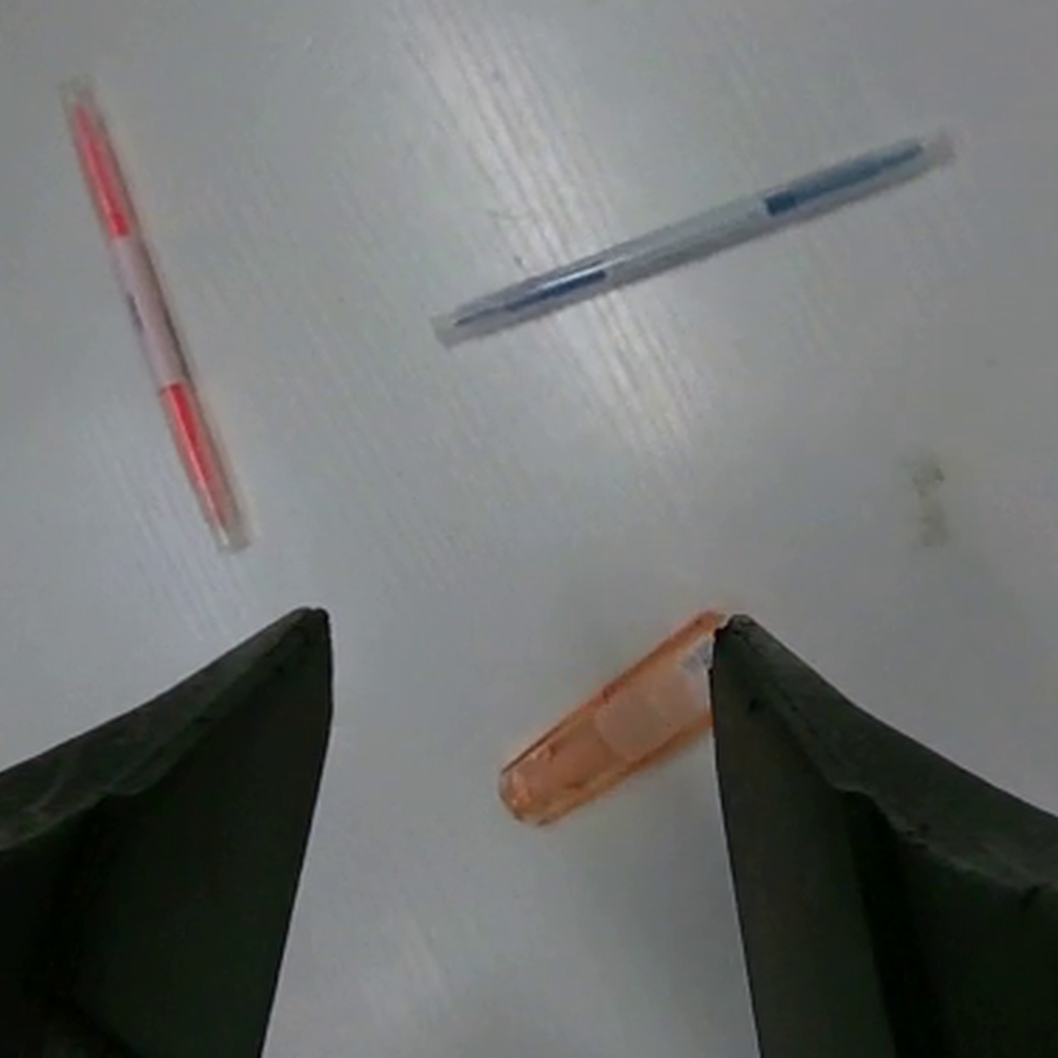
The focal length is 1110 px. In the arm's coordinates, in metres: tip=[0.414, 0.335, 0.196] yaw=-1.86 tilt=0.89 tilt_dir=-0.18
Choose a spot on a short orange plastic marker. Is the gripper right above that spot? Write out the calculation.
Short orange plastic marker: pixel (652, 711)
Where the gripper would land: (624, 566)
Offset right in the picture ≈ 0.009 m
Offset up in the picture ≈ -0.040 m
Picture right, in the arm's axes = (cos(yaw), sin(yaw)) = (cos(-1.86), sin(-1.86)) = (-0.285, -0.958)
Picture up, in the arm's axes = (-sin(yaw), cos(yaw)) = (0.958, -0.285)
Move = offset right × picture right + offset up × picture up = 0.009 × (-0.285, -0.958) + (-0.040) × (0.958, -0.285) = (-0.041, 0.003) m
New position = tip + move = (0.414, 0.335) + (-0.041, 0.003) = (0.373, 0.338) m
Distance to move = √((-0.041)² + 0.003²) = 0.041 m
Lined up (within 0.02 m)? 0.041 ≥ 0.02, so no
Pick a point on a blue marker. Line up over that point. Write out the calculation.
Blue marker: pixel (832, 186)
Where the gripper would land: (624, 566)
Offset right in the picture ≈ 0.059 m
Offset up in the picture ≈ 0.107 m
Picture right, in the arm's axes = (cos(yaw), sin(yaw)) = (cos(-1.86), sin(-1.86)) = (-0.285, -0.958)
Picture up, in the arm's axes = (-sin(yaw), cos(yaw)) = (0.958, -0.285)
Move = offset right × picture right + offset up × picture up = 0.059 × (-0.285, -0.958) + 0.107 × (0.958, -0.285) = (0.086, -0.087) m
New position = tip + move = (0.414, 0.335) + (0.086, -0.087) = (0.500, 0.248) m
Distance to move = √(0.086² + (-0.087)²) = 0.122 m
Lined up before the move (within 0.02 m)? 0.122 ≥ 0.02, so no
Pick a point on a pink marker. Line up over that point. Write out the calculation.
Pink marker: pixel (133, 265)
Where the gripper would land: (624, 566)
Offset right in the picture ≈ -0.151 m
Offset up in the picture ≈ 0.092 m
Picture right, in the arm's axes = (cos(yaw), sin(yaw)) = (cos(-1.86), sin(-1.86)) = (-0.285, -0.958)
Picture up, in the arm's axes = (-sin(yaw), cos(yaw)) = (0.958, -0.285)
Move = offset right × picture right + offset up × picture up = -0.151 × (-0.285, -0.958) + 0.092 × (0.958, -0.285) = (0.131, 0.118) m
New position = tip + move = (0.414, 0.335) + (0.131, 0.118) = (0.545, 0.453) m
Distance to move = √(0.131² + 0.118²) = 0.176 m
Lined up before the move (within 0.02 m)? 0.176 ≥ 0.02, so no
